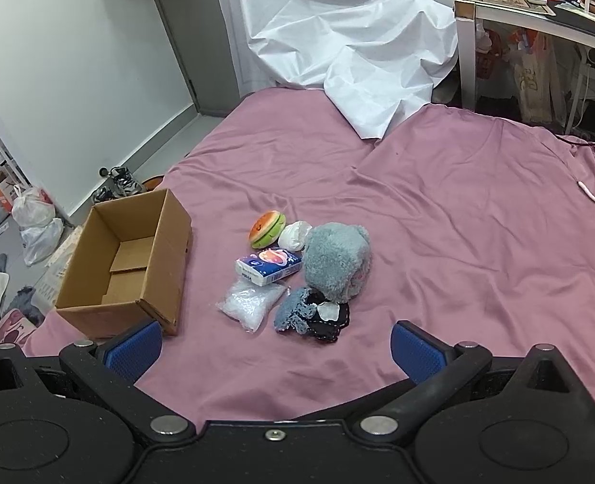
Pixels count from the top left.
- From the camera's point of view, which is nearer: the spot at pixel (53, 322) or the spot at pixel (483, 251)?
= spot at pixel (483, 251)
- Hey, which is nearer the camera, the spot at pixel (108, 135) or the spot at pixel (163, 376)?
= spot at pixel (163, 376)
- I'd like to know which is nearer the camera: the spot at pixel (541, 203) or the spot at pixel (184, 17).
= spot at pixel (541, 203)
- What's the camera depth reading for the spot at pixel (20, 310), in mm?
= 1092
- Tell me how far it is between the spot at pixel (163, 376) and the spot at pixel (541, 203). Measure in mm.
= 582
